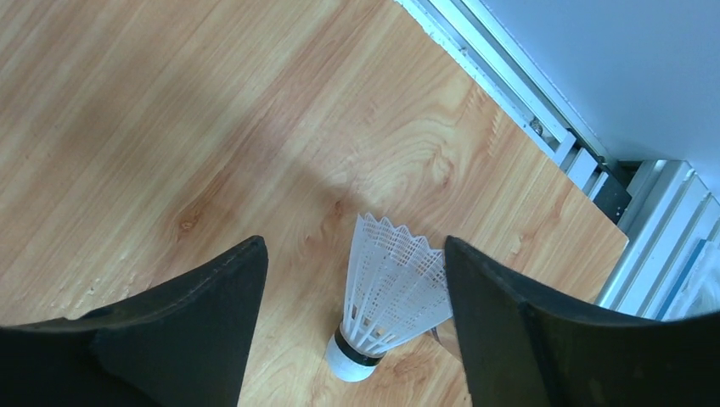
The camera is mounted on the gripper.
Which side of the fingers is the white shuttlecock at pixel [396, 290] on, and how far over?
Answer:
0.023 m right
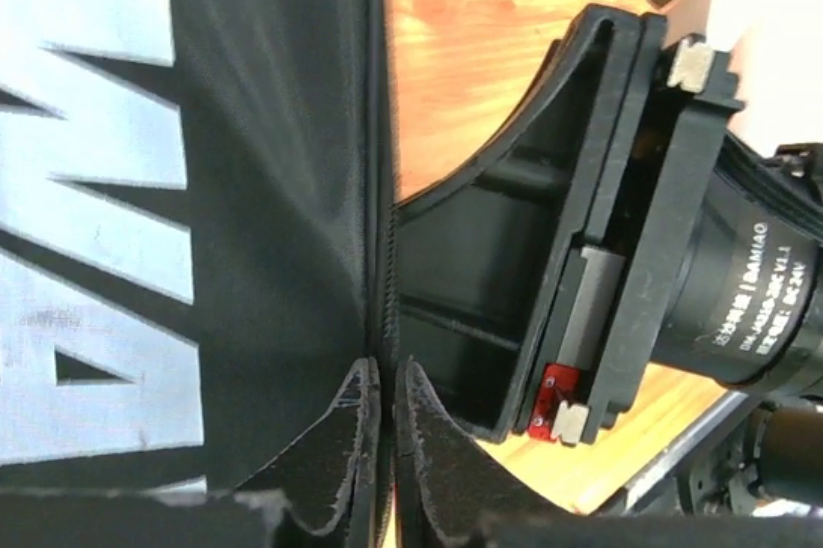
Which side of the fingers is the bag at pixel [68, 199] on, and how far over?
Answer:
0.084 m left
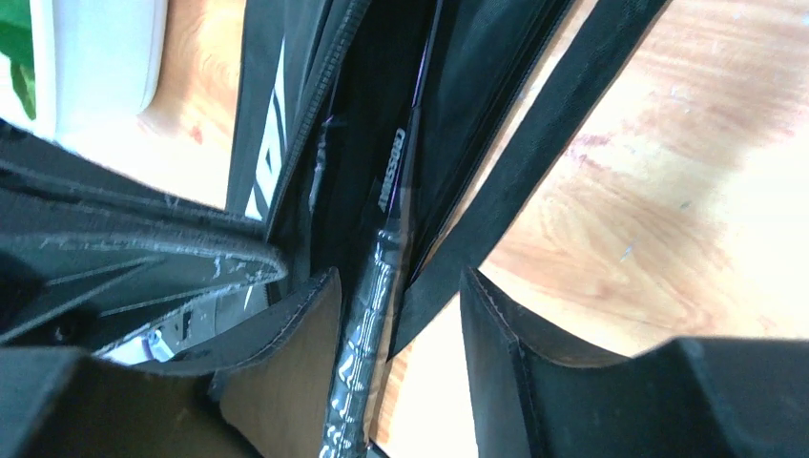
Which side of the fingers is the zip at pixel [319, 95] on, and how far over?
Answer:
0.016 m left
